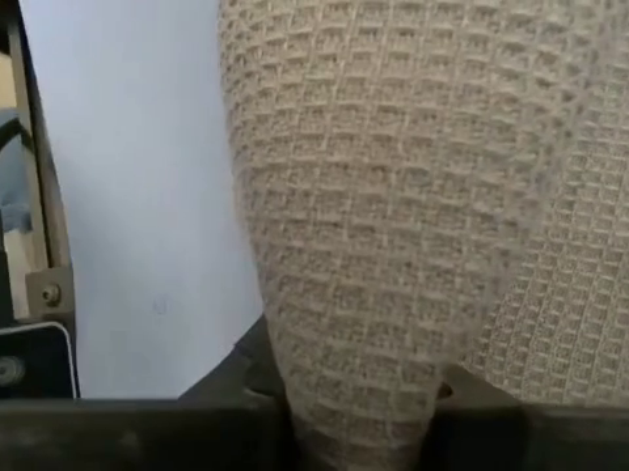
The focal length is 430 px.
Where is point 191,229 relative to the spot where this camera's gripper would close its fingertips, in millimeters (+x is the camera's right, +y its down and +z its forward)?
(-41, -21, 23)

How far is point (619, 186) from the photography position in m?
0.099

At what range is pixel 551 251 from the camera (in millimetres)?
100

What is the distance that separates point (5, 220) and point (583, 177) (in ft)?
0.595

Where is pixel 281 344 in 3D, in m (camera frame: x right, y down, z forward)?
(-0.005, 0.017, 0.067)

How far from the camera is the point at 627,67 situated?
0.097 meters

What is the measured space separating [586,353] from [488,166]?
0.217 feet

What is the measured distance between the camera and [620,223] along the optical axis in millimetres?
99

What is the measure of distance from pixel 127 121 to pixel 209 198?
0.042 meters

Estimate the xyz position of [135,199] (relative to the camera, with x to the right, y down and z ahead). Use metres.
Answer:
(-0.060, -0.012, 0.138)

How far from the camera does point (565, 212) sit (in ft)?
0.328

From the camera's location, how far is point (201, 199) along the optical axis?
0.431ft

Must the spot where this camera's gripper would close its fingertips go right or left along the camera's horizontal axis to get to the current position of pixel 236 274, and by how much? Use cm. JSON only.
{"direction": "left", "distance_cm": 2.6}

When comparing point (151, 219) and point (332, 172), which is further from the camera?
point (151, 219)

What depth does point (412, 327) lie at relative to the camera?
2.41 inches

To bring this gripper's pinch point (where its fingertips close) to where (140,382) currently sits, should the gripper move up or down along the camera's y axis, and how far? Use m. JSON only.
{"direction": "down", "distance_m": 0.030}

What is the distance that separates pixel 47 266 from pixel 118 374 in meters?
0.052

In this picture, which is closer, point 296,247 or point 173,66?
point 296,247

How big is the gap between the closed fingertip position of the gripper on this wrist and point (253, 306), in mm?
27

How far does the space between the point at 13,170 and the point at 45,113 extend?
2.7cm

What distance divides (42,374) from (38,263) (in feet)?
0.153

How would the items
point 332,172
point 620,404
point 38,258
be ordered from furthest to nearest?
point 38,258 > point 620,404 > point 332,172

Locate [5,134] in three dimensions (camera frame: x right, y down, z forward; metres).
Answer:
(-0.120, -0.040, 0.155)

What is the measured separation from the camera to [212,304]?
130 mm

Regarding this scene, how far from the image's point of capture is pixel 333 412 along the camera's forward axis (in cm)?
6.4

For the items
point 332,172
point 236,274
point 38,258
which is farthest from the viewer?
point 38,258

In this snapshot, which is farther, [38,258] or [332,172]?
[38,258]
